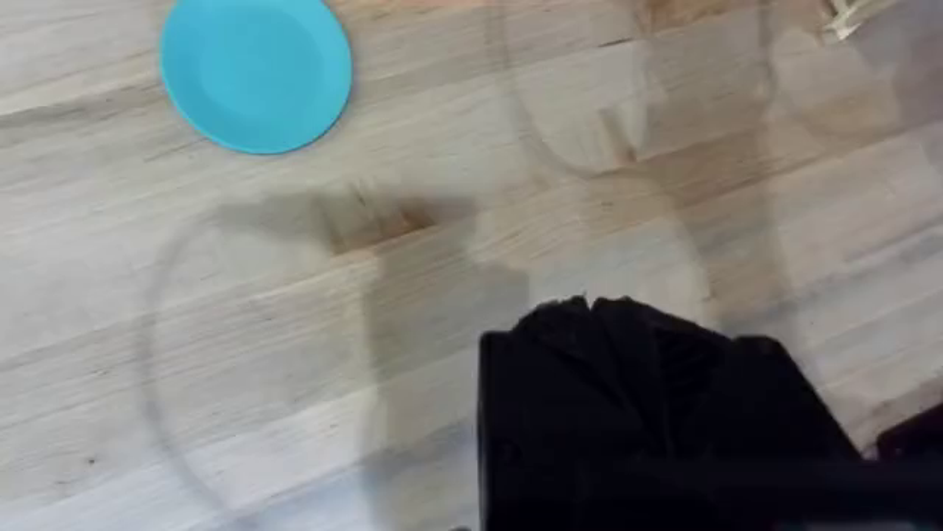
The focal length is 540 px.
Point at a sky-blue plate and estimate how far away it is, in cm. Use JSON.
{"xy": [254, 52], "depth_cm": 34.3}
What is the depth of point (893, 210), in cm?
46.8
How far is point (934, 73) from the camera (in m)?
0.475
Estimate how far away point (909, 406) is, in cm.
47.7
